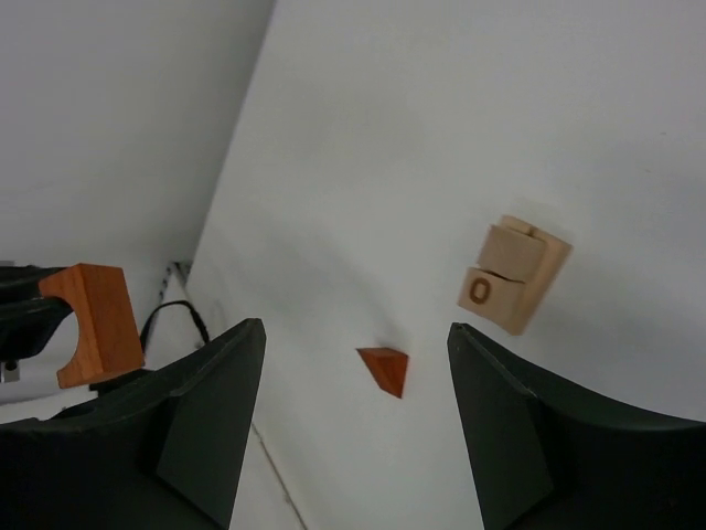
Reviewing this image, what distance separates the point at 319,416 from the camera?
489mm

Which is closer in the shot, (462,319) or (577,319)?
(577,319)

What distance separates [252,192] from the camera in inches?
25.84

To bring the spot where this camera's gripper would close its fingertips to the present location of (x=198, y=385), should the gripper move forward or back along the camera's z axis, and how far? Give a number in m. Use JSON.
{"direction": "back", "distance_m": 0.059}

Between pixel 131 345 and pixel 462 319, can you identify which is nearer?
pixel 131 345

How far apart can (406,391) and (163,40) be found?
26.21 inches

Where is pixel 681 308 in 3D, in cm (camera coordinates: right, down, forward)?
(18.7, 2.2, 25.0)

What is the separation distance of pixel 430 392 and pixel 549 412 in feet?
1.04

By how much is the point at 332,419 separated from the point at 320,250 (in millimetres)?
191

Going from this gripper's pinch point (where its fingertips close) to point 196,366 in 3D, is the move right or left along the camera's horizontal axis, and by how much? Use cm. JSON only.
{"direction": "left", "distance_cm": 3.5}

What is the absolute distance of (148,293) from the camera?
0.91m

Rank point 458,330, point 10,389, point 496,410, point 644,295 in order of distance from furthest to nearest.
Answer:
point 10,389 → point 644,295 → point 458,330 → point 496,410

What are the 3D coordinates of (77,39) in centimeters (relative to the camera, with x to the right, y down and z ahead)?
(-41.7, -34.0, 63.2)

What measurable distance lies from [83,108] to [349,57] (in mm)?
459

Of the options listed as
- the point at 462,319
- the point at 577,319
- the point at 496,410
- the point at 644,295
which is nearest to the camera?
the point at 496,410

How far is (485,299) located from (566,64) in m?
0.18

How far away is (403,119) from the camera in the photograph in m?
0.43

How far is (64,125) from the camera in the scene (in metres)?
0.68

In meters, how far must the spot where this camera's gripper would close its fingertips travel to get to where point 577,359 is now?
0.21

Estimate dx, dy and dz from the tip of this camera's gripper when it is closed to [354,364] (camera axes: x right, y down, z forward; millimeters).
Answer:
(-4, 77, 304)

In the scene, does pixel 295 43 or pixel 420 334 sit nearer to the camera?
pixel 420 334

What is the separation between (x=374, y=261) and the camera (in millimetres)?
445

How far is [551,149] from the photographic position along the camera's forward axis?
0.32 m

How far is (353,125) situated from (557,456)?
0.47 m

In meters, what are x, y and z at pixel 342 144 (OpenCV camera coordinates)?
(-0.022, -0.146, 0.503)

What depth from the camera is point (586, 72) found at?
303 mm

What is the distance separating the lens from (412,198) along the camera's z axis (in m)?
0.41
